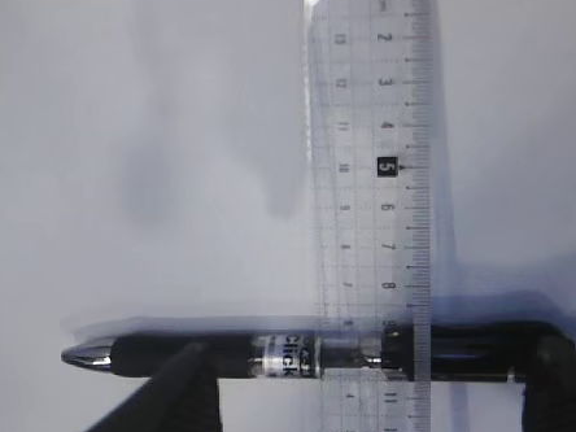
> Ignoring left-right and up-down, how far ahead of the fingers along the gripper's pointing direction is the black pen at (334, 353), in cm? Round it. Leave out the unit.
4
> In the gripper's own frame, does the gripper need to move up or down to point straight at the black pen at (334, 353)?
down
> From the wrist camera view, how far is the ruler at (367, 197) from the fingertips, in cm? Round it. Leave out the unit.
5
